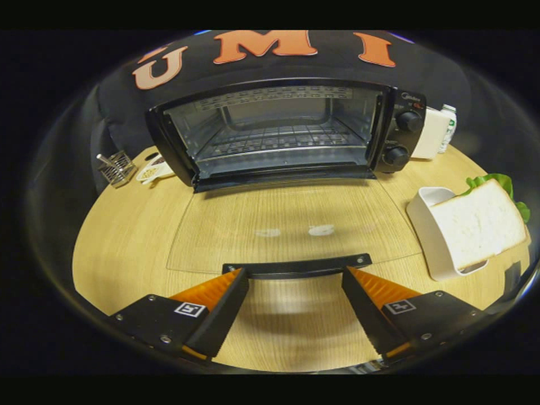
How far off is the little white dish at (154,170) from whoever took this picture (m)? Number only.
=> 0.436
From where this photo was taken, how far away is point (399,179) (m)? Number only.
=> 0.270
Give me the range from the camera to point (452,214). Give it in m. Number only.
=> 0.154
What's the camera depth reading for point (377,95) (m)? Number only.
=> 0.157
